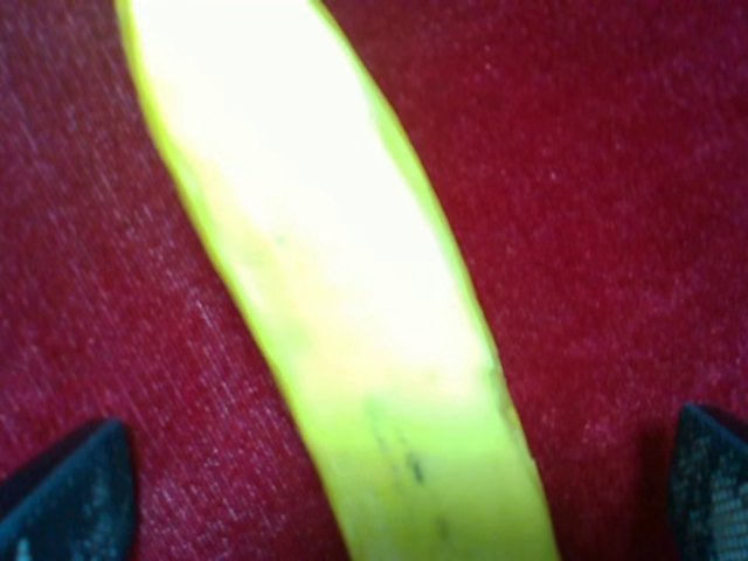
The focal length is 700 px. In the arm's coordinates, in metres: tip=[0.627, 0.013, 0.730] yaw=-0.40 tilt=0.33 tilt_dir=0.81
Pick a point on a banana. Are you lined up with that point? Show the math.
Banana: pixel (312, 207)
Going straight down, the gripper lands at: (399, 465)
Error right in the image ~ -0.015 m
Error up in the image ~ 0.043 m
Image right, in the arm's axes = (cos(yaw), sin(yaw)) = (cos(-0.40), sin(-0.40)) = (0.921, -0.389)
Image up, in the arm's axes = (-sin(yaw), cos(yaw)) = (0.389, 0.921)
Move = error right * image right + error up * image up = -0.015 * (0.921, -0.389) + 0.043 * (0.389, 0.921) = (0.003, 0.045) m
Target = tip + move = (0.627, 0.013) + (0.003, 0.045) = (0.630, 0.058) m
Distance to move = sqrt(0.003**2 + 0.045**2) = 0.045 m
Lined up (within 0.02 m)? 0.045 >= 0.02, so no
